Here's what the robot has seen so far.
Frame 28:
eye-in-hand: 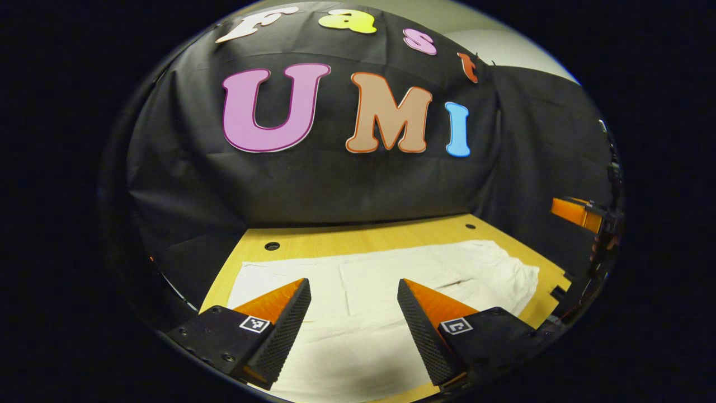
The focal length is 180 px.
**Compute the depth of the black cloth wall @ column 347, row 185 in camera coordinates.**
Relative to the camera, the black cloth wall @ column 347, row 185 sits at a depth of 58.8 centimeters.

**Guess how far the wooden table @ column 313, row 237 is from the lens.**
The range from the camera to the wooden table @ column 313, row 237 is 61.6 centimeters.

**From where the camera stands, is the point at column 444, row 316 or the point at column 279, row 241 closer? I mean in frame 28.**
Measured from the camera, the closer of the point at column 444, row 316 and the point at column 279, row 241 is the point at column 444, row 316.

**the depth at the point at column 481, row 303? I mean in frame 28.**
The camera sees the point at column 481, row 303 at a depth of 28.4 centimeters.

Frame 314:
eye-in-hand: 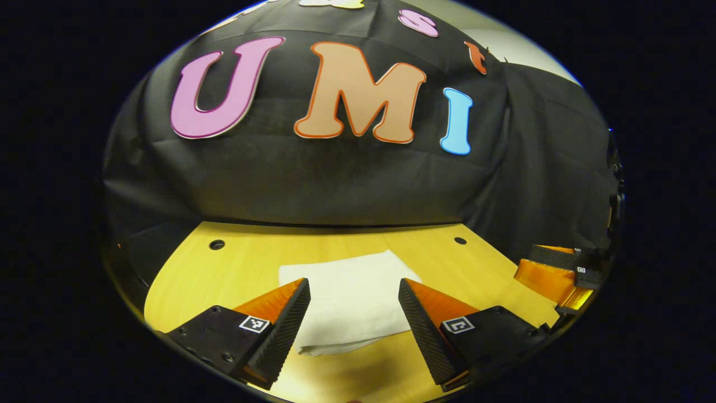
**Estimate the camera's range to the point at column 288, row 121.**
Looking through the camera, the point at column 288, row 121 is about 34.3 centimeters away.

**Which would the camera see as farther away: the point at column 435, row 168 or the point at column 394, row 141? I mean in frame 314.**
When the point at column 435, row 168 and the point at column 394, row 141 are compared by camera distance, the farther is the point at column 435, row 168.

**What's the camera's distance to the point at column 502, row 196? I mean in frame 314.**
The point at column 502, row 196 appears at a camera distance of 62.0 centimeters.

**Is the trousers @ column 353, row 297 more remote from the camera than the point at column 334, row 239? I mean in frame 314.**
No.

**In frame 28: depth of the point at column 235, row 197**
The point at column 235, row 197 sits 49.6 centimeters from the camera.

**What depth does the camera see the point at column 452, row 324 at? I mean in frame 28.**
The z-distance from the camera to the point at column 452, row 324 is 6.7 centimeters.

